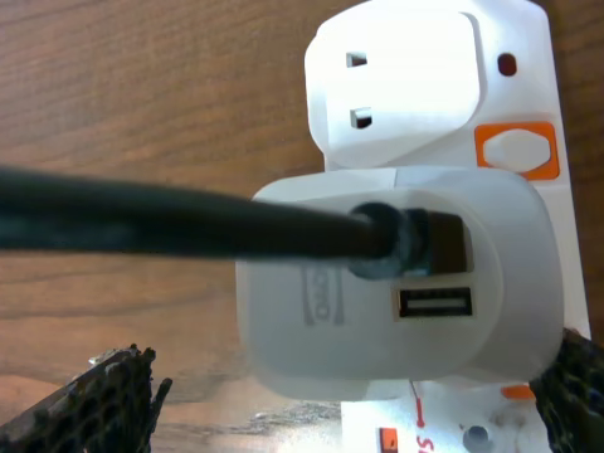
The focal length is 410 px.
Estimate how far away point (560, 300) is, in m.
0.076
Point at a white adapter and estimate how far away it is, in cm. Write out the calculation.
Location: (347, 335)
Edge pixels: (238, 291), (560, 274)
Apparent size = sqrt((560 - 238)**2 + (291 - 274)**2) = 322 px
Real size ~ 6.5 cm
Depth = focal length * real size / apparent size = 410 * 6.5 / 322 = 8.3 cm
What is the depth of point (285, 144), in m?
0.157
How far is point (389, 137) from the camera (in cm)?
11.3
